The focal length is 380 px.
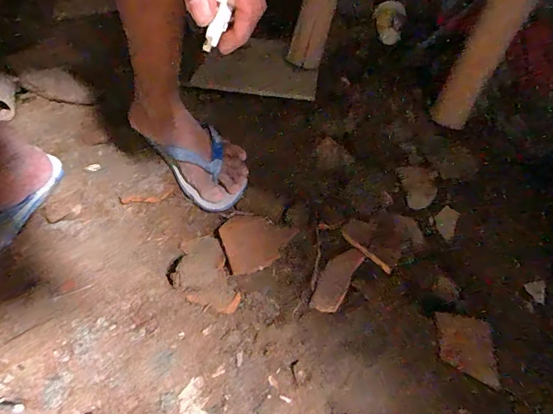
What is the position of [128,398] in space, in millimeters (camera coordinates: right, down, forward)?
(-158, 205, 409)

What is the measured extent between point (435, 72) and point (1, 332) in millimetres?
752

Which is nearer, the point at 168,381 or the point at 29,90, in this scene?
the point at 168,381

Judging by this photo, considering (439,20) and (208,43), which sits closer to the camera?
(208,43)

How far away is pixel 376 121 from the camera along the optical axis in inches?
28.35

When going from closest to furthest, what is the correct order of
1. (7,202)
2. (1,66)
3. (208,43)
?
(208,43)
(7,202)
(1,66)

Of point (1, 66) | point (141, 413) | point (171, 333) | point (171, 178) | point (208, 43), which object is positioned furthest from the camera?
point (1, 66)

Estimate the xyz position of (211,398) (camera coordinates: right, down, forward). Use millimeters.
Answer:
(-71, 210, 420)

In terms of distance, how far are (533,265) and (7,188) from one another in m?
0.686

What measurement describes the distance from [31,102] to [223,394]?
1.990 feet

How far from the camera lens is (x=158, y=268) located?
503 millimetres

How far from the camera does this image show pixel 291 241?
0.547 metres

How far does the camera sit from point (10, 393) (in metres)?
0.405

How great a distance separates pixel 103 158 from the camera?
0.630 meters

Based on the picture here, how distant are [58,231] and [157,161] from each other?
6.77 inches

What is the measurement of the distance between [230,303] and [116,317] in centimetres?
13.6

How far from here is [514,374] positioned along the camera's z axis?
1.424ft

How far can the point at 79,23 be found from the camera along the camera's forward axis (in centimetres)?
67.6

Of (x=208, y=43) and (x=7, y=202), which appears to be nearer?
(x=208, y=43)

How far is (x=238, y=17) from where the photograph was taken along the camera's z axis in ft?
0.903

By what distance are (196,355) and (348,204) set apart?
309 mm

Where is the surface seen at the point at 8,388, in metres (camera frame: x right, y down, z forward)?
(-0.286, 0.194, 0.409)

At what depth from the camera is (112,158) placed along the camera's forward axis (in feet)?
2.059
